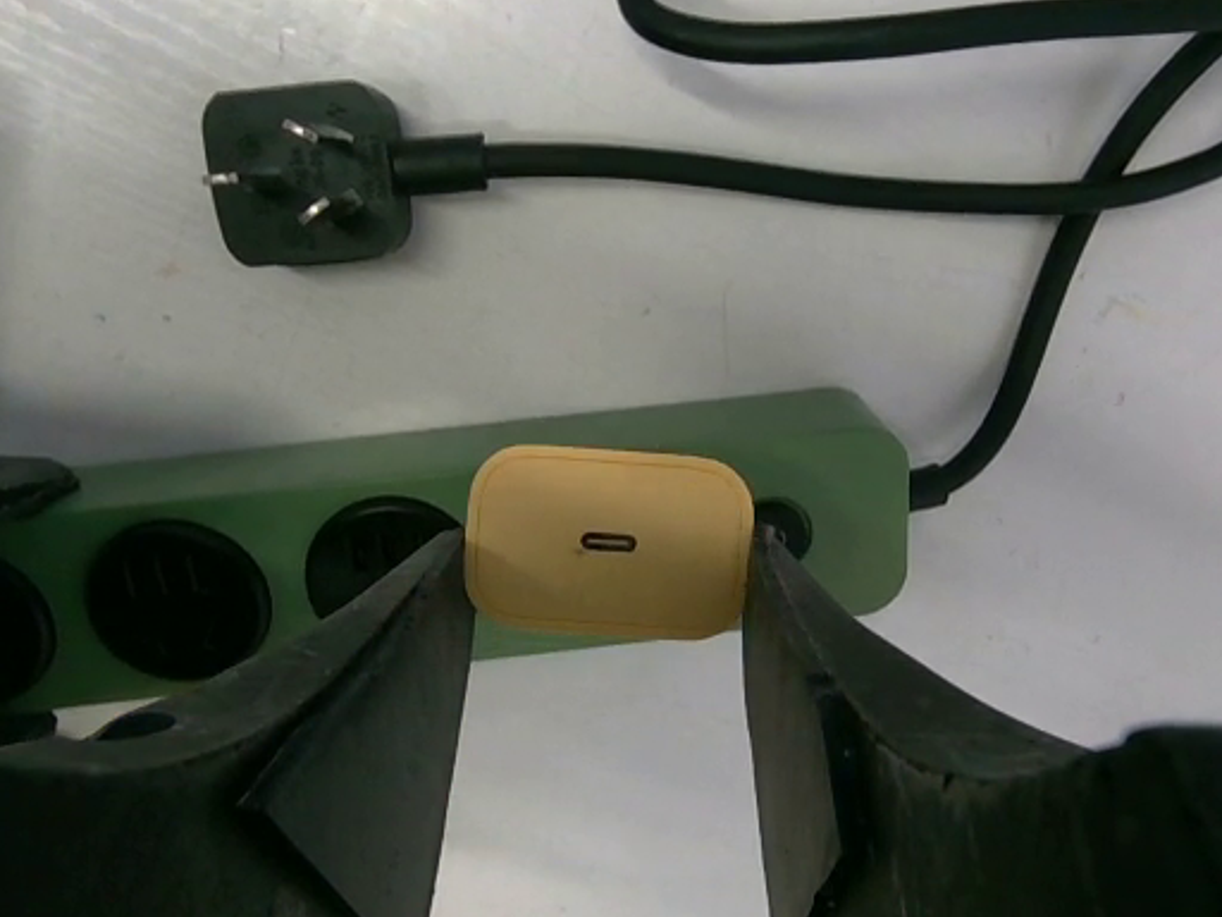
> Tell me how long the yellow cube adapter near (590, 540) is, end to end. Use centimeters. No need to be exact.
4 cm.
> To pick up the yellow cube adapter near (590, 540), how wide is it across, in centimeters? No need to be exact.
3 cm.
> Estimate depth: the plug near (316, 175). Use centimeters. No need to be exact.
18 cm.
